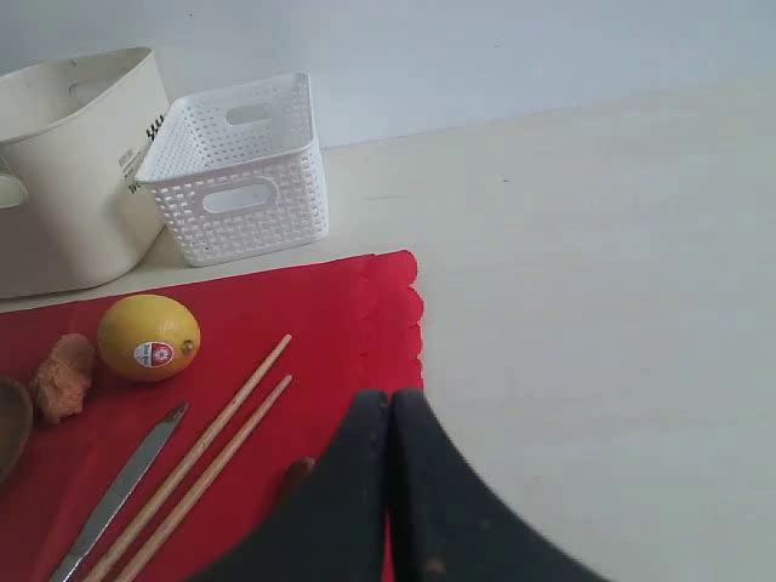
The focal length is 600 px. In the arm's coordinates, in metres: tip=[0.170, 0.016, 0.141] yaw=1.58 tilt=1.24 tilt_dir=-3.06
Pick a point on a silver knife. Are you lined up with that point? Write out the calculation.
Silver knife: pixel (115, 492)
Spot straight below the gripper: below the image
Offset right in the image ≈ -0.185 m
Offset up in the image ≈ 0.107 m
Image right, in the arm's axes = (cos(yaw), sin(yaw)) = (cos(1.58), sin(1.58)) = (-0.009, 1.000)
Image up, in the arm's axes = (-sin(yaw), cos(yaw)) = (-1.000, -0.009)
Move = offset right · image right + offset up · image up = -0.185 · (-0.009, 1.000) + 0.107 · (-1.000, -0.009) = (-0.105, -0.186) m
New position = tip + move = (0.170, 0.016) + (-0.105, -0.186) = (0.065, -0.170) m
Distance to move = √((-0.105)² + (-0.186)²) = 0.214 m
Lined up (within 0.02 m)? 0.214 ≥ 0.02, so no
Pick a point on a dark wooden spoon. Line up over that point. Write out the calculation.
Dark wooden spoon: pixel (294, 471)
Spot straight below the gripper: below the image
Offset right in the image ≈ -0.084 m
Offset up in the image ≈ 0.108 m
Image right, in the arm's axes = (cos(yaw), sin(yaw)) = (cos(1.58), sin(1.58)) = (-0.009, 1.000)
Image up, in the arm's axes = (-sin(yaw), cos(yaw)) = (-1.000, -0.009)
Move = offset right · image right + offset up · image up = -0.084 · (-0.009, 1.000) + 0.108 · (-1.000, -0.009) = (-0.107, -0.085) m
New position = tip + move = (0.170, 0.016) + (-0.107, -0.085) = (0.063, -0.069) m
Distance to move = √((-0.107)² + (-0.085)²) = 0.137 m
Already lined up (within 0.02 m)? 0.137 ≥ 0.02, so no
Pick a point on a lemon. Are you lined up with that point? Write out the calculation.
Lemon: pixel (149, 338)
Spot straight below the gripper: below the image
Offset right in the image ≈ -0.176 m
Offset up in the image ≈ 0.189 m
Image right, in the arm's axes = (cos(yaw), sin(yaw)) = (cos(1.58), sin(1.58)) = (-0.009, 1.000)
Image up, in the arm's axes = (-sin(yaw), cos(yaw)) = (-1.000, -0.009)
Move = offset right · image right + offset up · image up = -0.176 · (-0.009, 1.000) + 0.189 · (-1.000, -0.009) = (-0.187, -0.178) m
New position = tip + move = (0.170, 0.016) + (-0.187, -0.178) = (-0.017, -0.162) m
Distance to move = √((-0.187)² + (-0.178)²) = 0.258 m
Lined up (within 0.02 m)? 0.258 ≥ 0.02, so no
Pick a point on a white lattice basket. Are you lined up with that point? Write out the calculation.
White lattice basket: pixel (244, 170)
Spot straight below the gripper: below the image
Offset right in the image ≈ -0.135 m
Offset up in the image ≈ 0.338 m
Image right, in the arm's axes = (cos(yaw), sin(yaw)) = (cos(1.58), sin(1.58)) = (-0.009, 1.000)
Image up, in the arm's axes = (-sin(yaw), cos(yaw)) = (-1.000, -0.009)
Move = offset right · image right + offset up · image up = -0.135 · (-0.009, 1.000) + 0.338 · (-1.000, -0.009) = (-0.337, -0.138) m
New position = tip + move = (0.170, 0.016) + (-0.337, -0.138) = (-0.167, -0.122) m
Distance to move = √((-0.337)² + (-0.138)²) = 0.364 m
Lined up (within 0.02 m)? 0.364 ≥ 0.02, so no
